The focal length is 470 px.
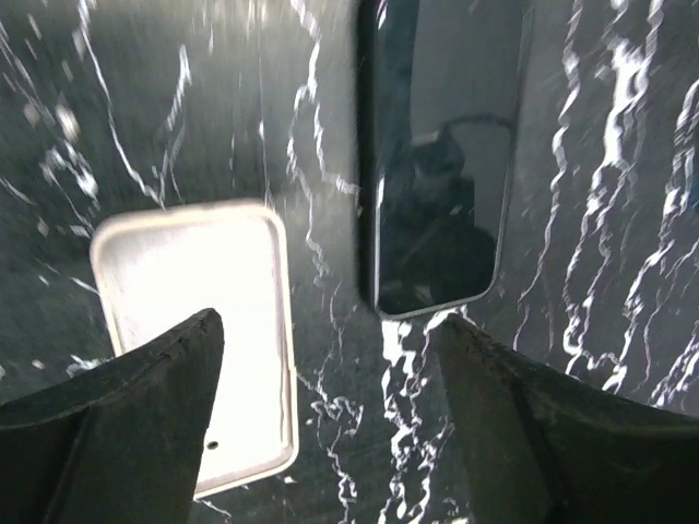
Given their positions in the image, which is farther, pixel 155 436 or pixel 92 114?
pixel 92 114

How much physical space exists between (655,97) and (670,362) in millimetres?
227

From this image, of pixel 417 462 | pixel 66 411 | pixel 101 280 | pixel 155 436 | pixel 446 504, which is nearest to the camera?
pixel 66 411

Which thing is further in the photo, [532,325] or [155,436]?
[532,325]

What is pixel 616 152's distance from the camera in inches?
10.49

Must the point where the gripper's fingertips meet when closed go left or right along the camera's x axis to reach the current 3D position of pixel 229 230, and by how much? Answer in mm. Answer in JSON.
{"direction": "left", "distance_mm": 44}

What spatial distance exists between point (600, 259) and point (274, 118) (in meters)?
0.223

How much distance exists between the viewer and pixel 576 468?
2.66 inches

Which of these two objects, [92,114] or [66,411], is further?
[92,114]

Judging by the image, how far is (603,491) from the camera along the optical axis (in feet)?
0.201

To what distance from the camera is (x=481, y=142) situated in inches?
8.53

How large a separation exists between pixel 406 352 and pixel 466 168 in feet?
0.354

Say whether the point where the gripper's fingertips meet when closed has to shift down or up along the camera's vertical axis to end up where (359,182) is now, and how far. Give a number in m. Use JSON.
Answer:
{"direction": "up", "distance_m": 0.055}

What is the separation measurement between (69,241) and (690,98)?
0.327m

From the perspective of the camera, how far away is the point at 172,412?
10.5cm

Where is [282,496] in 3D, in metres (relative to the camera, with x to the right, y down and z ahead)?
(-0.040, 0.139, 0.277)

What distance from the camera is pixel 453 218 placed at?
0.227 metres

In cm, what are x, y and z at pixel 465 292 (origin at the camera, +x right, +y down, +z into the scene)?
(6.1, 1.6, 24.9)

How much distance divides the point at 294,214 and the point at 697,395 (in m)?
0.418

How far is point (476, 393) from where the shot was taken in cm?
11.3

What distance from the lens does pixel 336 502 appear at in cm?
29.9

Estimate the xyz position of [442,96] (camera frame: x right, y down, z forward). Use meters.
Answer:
(0.039, -0.070, 0.201)

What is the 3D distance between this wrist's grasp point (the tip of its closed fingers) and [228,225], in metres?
0.075

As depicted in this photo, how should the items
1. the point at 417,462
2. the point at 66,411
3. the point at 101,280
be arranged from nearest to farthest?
the point at 66,411 → the point at 101,280 → the point at 417,462

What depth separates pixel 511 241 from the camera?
26.4 centimetres

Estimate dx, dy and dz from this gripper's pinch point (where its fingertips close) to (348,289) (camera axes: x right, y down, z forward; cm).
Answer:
(0.6, -0.5, 8.7)

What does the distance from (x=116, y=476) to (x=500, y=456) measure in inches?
2.90
